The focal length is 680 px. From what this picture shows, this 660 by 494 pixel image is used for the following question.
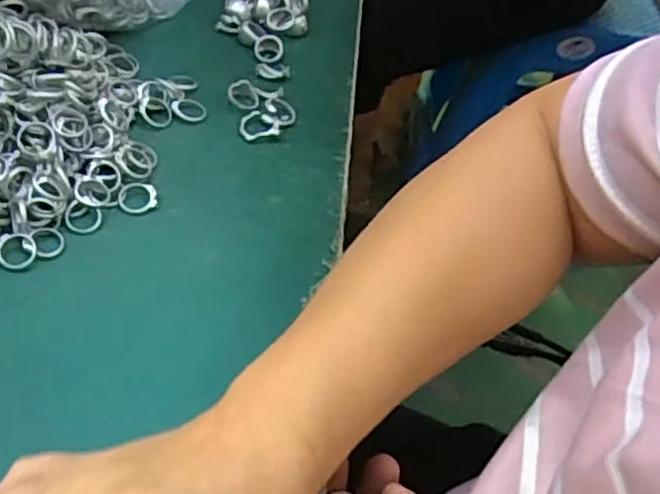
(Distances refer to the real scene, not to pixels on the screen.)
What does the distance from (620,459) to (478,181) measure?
126 mm

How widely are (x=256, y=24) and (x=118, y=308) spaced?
277mm

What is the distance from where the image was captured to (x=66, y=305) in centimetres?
32.2

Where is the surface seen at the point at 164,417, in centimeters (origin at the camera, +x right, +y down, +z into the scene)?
(-7.4, 7.5, 28.9)

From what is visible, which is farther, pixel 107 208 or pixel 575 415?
pixel 107 208

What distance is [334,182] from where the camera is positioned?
0.415 meters

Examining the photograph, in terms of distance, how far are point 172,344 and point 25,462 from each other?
9.4 centimetres

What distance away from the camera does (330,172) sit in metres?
0.422

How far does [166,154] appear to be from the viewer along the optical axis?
0.413 metres

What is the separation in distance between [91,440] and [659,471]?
0.207 m

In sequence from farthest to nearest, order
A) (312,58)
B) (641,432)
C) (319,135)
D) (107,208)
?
(312,58) > (319,135) > (107,208) > (641,432)

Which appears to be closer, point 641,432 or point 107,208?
point 641,432

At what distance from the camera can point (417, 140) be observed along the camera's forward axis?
1.337 m

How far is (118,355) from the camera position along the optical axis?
30.6 centimetres

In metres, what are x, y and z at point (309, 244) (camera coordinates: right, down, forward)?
(-0.013, -0.001, 0.377)

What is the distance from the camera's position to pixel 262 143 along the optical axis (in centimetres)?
43.3

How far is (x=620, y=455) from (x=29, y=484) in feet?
0.639

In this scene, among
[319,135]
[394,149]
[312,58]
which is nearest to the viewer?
[319,135]

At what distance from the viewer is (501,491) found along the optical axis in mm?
301

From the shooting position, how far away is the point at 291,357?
0.870 feet

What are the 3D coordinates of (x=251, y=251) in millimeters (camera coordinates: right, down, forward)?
(-44, 3, 368)

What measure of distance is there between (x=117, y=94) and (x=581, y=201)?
280mm

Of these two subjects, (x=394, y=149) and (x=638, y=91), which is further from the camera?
(x=394, y=149)
